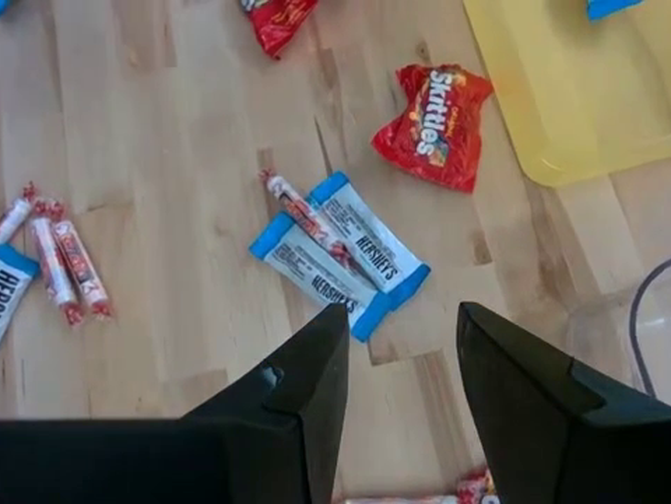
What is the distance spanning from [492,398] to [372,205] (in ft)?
0.714

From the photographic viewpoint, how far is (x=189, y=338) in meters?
0.291

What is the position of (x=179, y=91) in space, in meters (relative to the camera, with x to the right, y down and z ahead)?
(-0.109, -0.113, 0.329)

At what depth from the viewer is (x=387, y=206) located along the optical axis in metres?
0.291

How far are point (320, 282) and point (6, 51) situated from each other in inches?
11.82

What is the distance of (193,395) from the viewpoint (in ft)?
0.928

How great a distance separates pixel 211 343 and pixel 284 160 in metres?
0.127

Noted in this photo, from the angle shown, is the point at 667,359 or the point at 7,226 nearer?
the point at 667,359

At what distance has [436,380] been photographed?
265 mm

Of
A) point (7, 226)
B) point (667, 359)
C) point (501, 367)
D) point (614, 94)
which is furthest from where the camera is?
point (7, 226)

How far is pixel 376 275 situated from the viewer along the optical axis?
10.60 inches

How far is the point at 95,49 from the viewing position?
345 mm

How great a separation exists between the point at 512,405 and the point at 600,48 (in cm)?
31.3

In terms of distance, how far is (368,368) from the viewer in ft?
0.893

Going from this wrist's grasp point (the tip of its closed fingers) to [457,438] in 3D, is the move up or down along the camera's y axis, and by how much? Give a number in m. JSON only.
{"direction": "down", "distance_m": 0.090}

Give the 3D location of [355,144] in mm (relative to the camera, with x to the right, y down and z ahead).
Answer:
(14, -71, 303)

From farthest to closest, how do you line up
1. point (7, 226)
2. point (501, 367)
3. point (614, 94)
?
point (7, 226) → point (614, 94) → point (501, 367)

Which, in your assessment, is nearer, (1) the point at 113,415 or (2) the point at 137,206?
(1) the point at 113,415

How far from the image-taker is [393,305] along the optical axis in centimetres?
26.7

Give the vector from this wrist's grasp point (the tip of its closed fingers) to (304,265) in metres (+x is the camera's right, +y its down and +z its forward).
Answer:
(-0.037, -0.010, 0.169)

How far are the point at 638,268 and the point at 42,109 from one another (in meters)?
0.416

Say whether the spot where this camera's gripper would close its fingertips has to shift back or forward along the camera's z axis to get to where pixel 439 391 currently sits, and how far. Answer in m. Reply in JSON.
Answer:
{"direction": "forward", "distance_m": 0.156}

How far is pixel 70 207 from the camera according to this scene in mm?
320

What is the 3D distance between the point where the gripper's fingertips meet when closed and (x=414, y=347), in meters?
0.170

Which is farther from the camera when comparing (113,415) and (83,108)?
(83,108)

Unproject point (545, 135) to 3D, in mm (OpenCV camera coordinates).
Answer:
(137, -76, 286)

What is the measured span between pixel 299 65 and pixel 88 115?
15.4 cm
